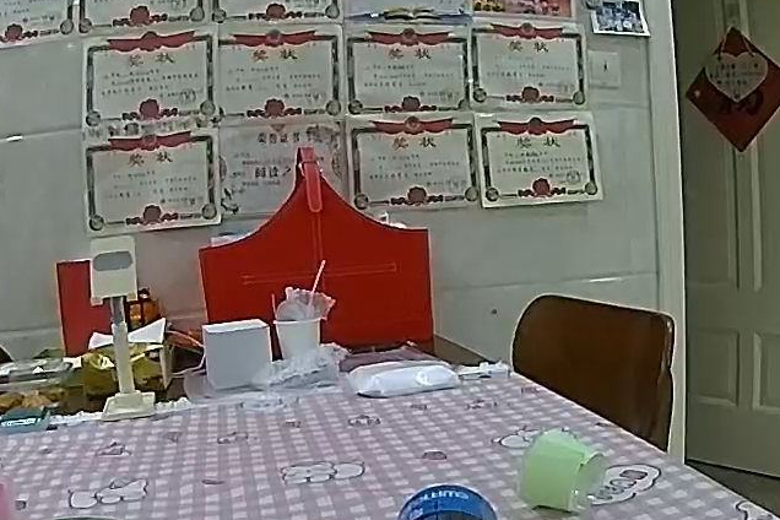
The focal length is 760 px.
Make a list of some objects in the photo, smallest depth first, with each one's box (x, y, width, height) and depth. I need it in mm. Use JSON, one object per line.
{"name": "light green cup", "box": [519, 429, 88, 84], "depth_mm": 548}
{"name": "brown chair", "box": [511, 296, 164, 152], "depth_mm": 1050}
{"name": "white tissue box", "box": [202, 319, 70, 71], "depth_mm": 1079}
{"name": "white paper cup", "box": [275, 316, 48, 45], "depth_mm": 1118}
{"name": "red gift box", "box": [55, 259, 57, 97], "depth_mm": 1206}
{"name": "red gift box", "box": [199, 146, 234, 201], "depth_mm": 1332}

